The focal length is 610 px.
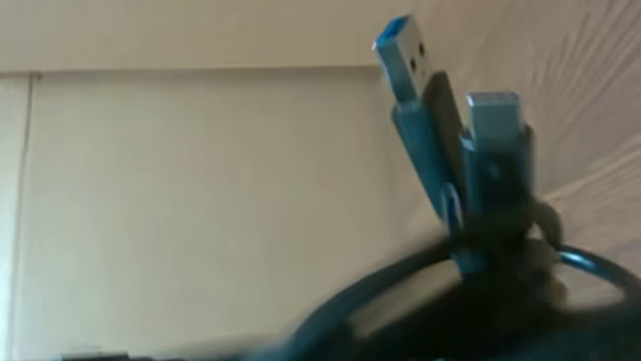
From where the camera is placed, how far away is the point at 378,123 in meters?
1.153

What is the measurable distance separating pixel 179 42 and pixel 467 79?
1.518 ft

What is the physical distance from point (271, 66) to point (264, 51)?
6.0 centimetres

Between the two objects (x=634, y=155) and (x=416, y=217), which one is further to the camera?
(x=416, y=217)

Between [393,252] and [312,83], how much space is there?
0.353m

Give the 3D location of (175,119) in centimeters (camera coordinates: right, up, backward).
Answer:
(-26.6, 11.2, -110.4)

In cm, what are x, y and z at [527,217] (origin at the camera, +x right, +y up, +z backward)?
(3.3, -0.6, -10.2)

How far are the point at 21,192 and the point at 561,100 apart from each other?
2.869 feet

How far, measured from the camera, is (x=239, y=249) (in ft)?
3.411

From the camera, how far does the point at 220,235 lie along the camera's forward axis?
104.4 cm

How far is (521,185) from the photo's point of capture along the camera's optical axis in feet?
0.334

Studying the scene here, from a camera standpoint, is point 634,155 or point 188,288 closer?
point 634,155

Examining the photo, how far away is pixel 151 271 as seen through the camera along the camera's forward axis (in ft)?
3.312

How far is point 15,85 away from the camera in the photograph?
108.0 centimetres

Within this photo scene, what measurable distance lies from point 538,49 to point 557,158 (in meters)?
0.109

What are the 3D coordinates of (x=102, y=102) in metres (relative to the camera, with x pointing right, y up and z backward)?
(-0.401, 0.144, -1.094)

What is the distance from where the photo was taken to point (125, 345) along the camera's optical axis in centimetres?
96.7

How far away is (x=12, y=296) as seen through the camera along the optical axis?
974 mm

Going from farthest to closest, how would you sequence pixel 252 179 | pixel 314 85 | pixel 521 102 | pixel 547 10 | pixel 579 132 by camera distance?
pixel 314 85 > pixel 252 179 > pixel 521 102 > pixel 547 10 > pixel 579 132

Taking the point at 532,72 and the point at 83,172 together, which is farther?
the point at 83,172

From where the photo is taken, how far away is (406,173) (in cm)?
102.4

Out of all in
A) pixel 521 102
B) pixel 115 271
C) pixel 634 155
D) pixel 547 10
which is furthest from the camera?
pixel 115 271

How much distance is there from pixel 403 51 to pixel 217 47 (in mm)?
940
